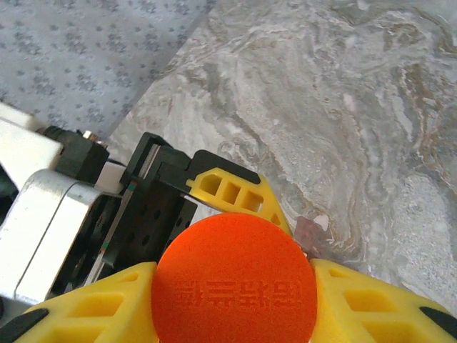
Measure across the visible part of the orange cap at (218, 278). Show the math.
True size ~ 4.6 cm
Opposite edges: (153, 278), (314, 278)
Size in pixels = 314 - 153 = 161 px
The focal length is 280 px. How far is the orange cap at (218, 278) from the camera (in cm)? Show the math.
Distance from the camera = focal length * true size / size in pixels = 280 * 4.6 / 161 = 8.0 cm
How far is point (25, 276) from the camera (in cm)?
8.7
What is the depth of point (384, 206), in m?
0.339
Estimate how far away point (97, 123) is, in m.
0.726
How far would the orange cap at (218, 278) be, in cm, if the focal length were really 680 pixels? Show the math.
Distance from the camera = focal length * true size / size in pixels = 680 * 4.6 / 161 = 19.4 cm
